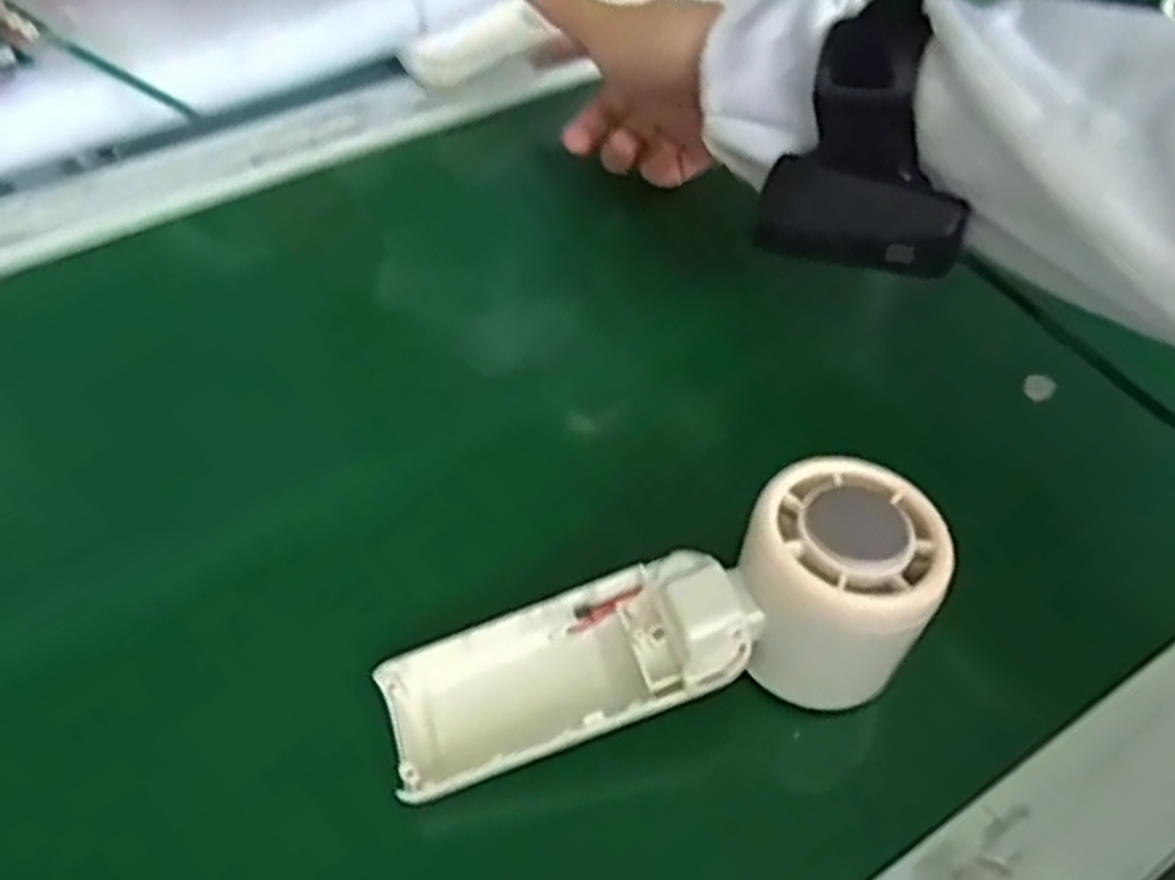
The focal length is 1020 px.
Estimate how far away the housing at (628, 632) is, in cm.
30.3
